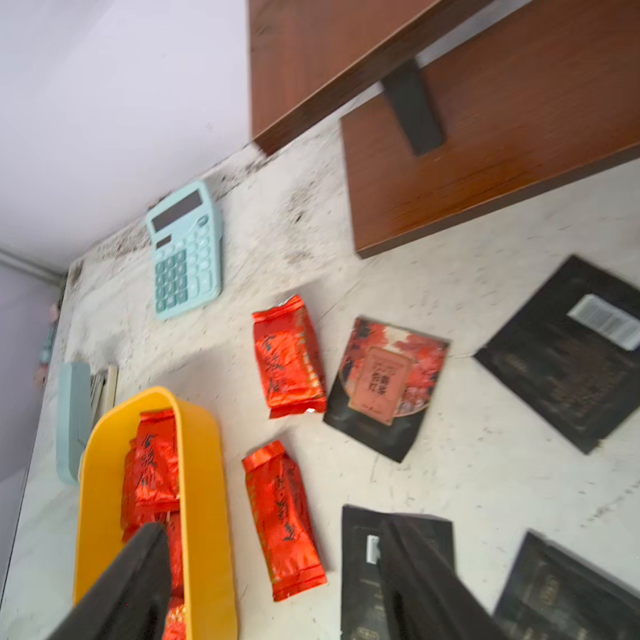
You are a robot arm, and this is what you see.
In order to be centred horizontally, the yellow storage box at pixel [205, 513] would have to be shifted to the right.
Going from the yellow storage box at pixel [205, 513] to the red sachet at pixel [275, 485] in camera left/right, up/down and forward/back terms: 6.0 cm to the right, 2.3 cm up and 0.1 cm back.
